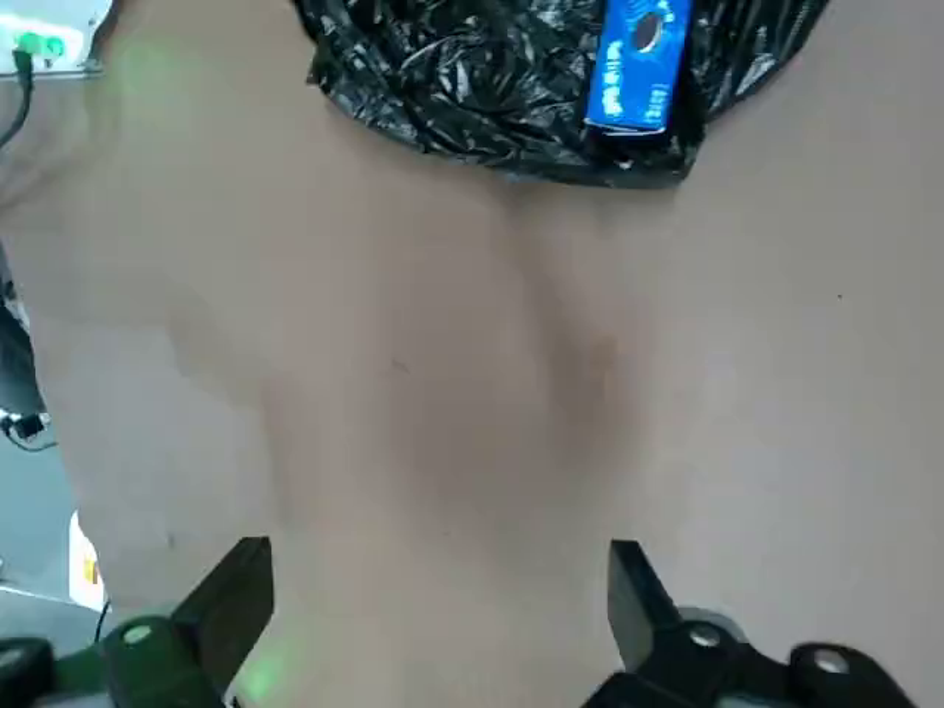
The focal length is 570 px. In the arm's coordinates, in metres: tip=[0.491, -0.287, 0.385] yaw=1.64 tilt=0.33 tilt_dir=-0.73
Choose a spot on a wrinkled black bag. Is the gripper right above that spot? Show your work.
Wrinkled black bag: at (480, 81)
Spot straight below the gripper: (574, 272)
Offset right in the image ≈ -0.083 m
Offset up in the image ≈ 0.154 m
Image right, in the arm's axes = (cos(yaw), sin(yaw)) = (cos(1.64), sin(1.64)) = (-0.069, 0.998)
Image up, in the arm's axes = (-sin(yaw), cos(yaw)) = (-0.998, -0.069)
Move = offset right * image right + offset up * image up = -0.083 * (-0.069, 0.998) + 0.154 * (-0.998, -0.069) = (-0.148, -0.093) m
Target = tip + move = (0.491, -0.287) + (-0.148, -0.093) = (0.343, -0.380) m
Distance to move = sqrt((-0.148)^2 + (-0.093)^2) = 0.175 m
Lined up (within 0.02 m)? 0.175 >= 0.02, so no
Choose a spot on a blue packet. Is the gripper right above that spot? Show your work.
Blue packet: at (643, 30)
Spot straight below the gripper: (574, 272)
Offset right in the image ≈ 0.042 m
Offset up in the image ≈ 0.176 m
Image right, in the arm's axes = (cos(yaw), sin(yaw)) = (cos(1.64), sin(1.64)) = (-0.069, 0.998)
Image up, in the arm's axes = (-sin(yaw), cos(yaw)) = (-0.998, -0.069)
Move = offset right * image right + offset up * image up = 0.042 * (-0.069, 0.998) + 0.176 * (-0.998, -0.069) = (-0.179, 0.030) m
Target = tip + move = (0.491, -0.287) + (-0.179, 0.030) = (0.312, -0.257) m
Distance to move = sqrt((-0.179)^2 + 0.030^2) = 0.181 m
Lined up (within 0.02 m)? 0.181 >= 0.02, so no
